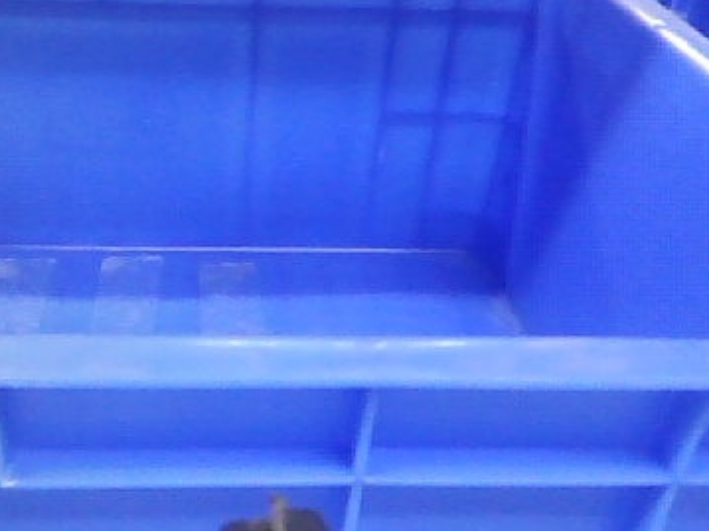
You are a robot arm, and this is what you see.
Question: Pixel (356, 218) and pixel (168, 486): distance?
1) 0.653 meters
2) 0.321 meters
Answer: 2

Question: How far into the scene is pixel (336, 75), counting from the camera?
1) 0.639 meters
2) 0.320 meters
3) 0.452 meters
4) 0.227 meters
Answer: 3

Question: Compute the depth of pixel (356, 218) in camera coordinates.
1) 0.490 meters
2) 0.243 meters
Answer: 1

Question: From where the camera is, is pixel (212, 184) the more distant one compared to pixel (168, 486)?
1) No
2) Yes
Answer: 2

